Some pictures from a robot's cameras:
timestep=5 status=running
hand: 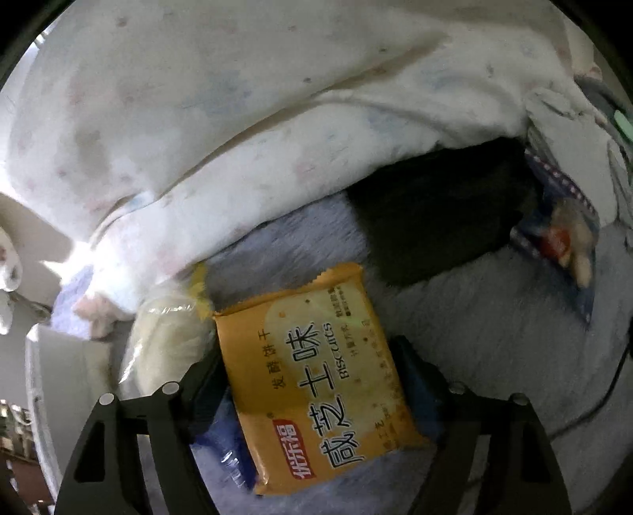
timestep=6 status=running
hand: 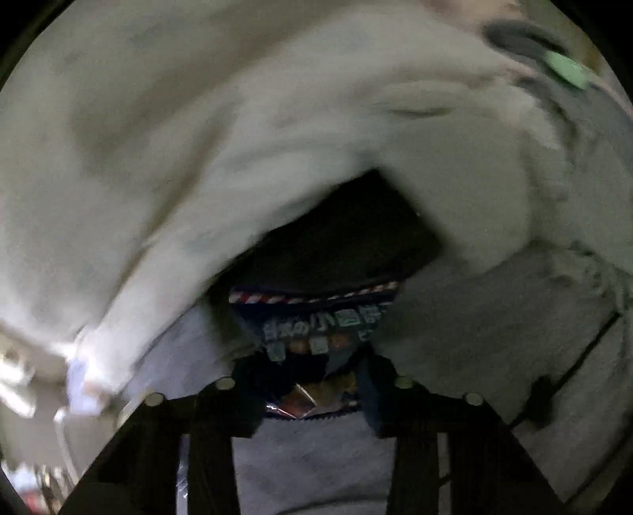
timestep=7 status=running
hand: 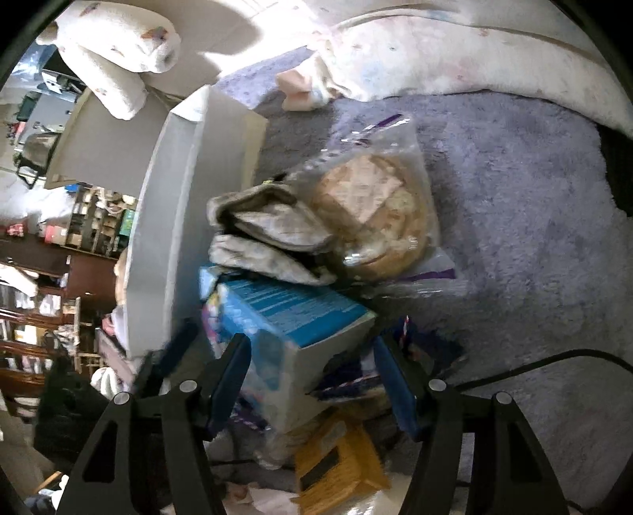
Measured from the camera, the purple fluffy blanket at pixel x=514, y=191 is eleven centimetres away.
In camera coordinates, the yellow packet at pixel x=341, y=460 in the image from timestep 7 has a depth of twelve centimetres.
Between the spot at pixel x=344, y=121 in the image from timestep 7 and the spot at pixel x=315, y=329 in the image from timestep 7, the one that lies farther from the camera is the spot at pixel x=344, y=121 in the image from timestep 7.
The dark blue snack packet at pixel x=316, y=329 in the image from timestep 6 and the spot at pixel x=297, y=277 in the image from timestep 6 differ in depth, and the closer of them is the dark blue snack packet at pixel x=316, y=329 in the image from timestep 6.
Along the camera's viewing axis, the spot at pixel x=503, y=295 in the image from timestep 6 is nine centimetres out.
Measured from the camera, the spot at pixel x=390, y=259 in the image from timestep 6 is twelve centimetres away.
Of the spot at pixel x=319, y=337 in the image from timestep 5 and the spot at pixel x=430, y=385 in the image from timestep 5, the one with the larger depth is the spot at pixel x=319, y=337 in the image from timestep 5.
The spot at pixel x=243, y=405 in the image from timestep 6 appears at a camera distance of seven centimetres.
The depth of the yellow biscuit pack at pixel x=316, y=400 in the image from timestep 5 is eight centimetres.
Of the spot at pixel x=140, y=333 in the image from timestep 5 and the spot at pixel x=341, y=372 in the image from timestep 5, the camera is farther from the spot at pixel x=140, y=333 in the image from timestep 5.
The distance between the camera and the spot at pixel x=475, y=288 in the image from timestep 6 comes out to ten centimetres.
